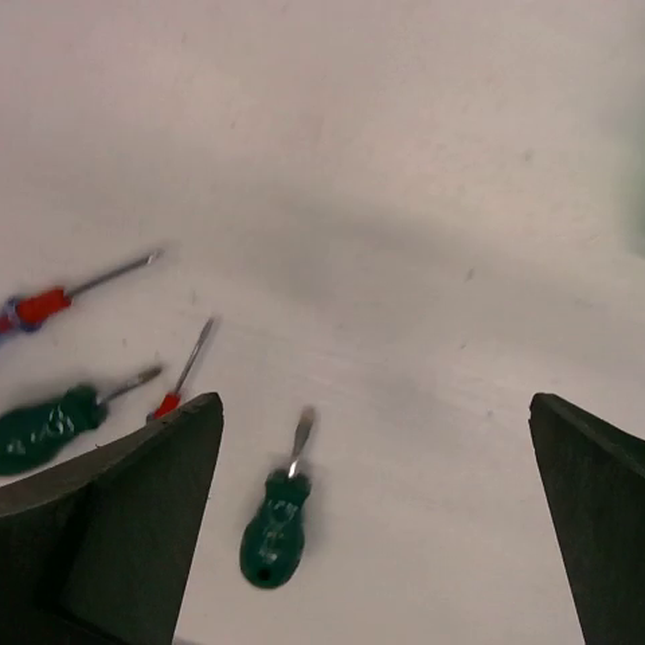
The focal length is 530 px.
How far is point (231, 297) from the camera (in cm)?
27.0
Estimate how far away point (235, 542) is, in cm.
30.2
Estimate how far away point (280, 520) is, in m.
0.273
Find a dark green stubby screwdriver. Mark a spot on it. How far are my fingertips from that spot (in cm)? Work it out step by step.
Where the fingertips would meet: pixel (374, 409), depth: about 14.9 cm
Dark green stubby screwdriver: pixel (274, 531), depth: about 27.2 cm
Forward = object depth - fingertip depth = 27.2 - 14.9 = 12.3 cm
Right of the fingertips: about -5.3 cm
Down from the fingertips: about 8.3 cm
Distance = sqrt(forward^2 + right^2 + down^2) = sqrt(12.3^2 + (-5.3)^2 + 8.3^2) = 15.8 cm
